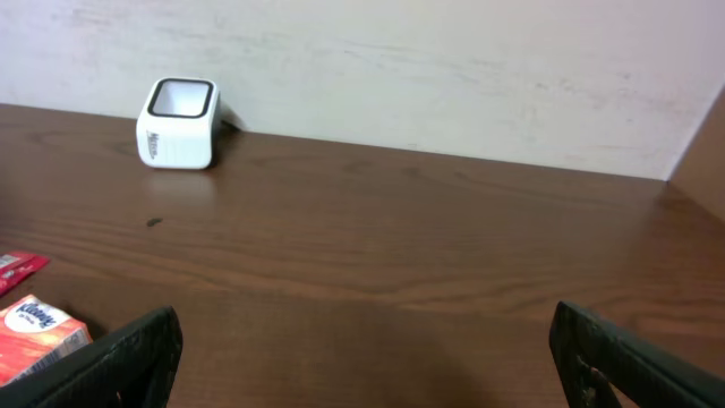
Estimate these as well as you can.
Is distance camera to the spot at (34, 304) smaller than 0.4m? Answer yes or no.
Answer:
Yes
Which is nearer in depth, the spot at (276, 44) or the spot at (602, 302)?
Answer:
The spot at (602, 302)
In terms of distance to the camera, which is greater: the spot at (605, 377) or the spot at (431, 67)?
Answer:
The spot at (431, 67)
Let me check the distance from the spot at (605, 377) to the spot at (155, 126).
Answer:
0.490m
